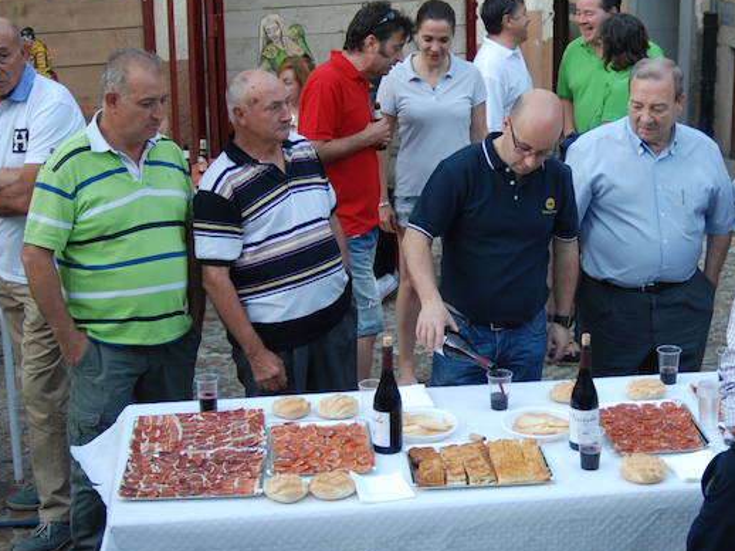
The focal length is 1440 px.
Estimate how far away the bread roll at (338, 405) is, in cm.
451.2
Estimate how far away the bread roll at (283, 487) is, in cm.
391.2
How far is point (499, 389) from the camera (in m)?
4.621
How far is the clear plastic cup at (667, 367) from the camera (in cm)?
482.4
